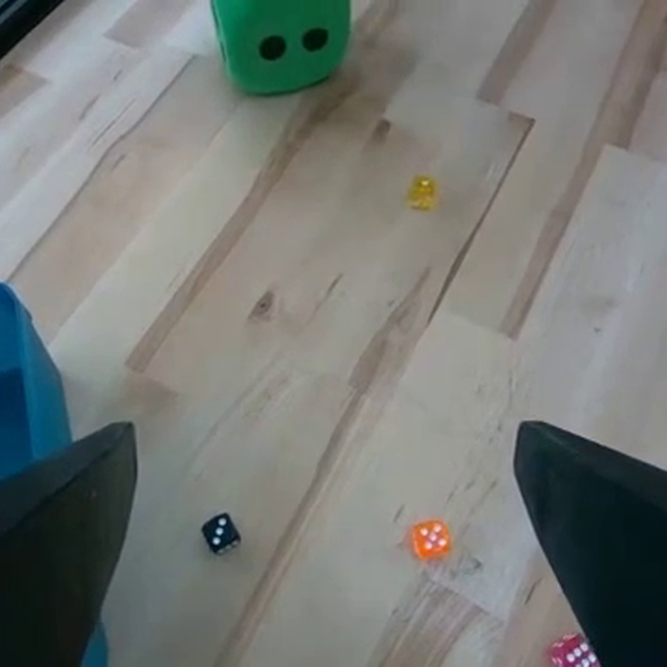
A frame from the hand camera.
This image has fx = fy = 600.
**For someone standing opposite the camera and facing it, is the orange-red die seen at <428, 534> to their right or left of the bright green die seen at <284, 36>? Format: JSON**
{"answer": "left"}

**If the arms must not cross, with one working from the image's left and the other from its right, which object goes to the right arm, the bright green die seen at <284, 36> or the orange-red die seen at <428, 534>? Format: JSON**
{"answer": "the orange-red die"}

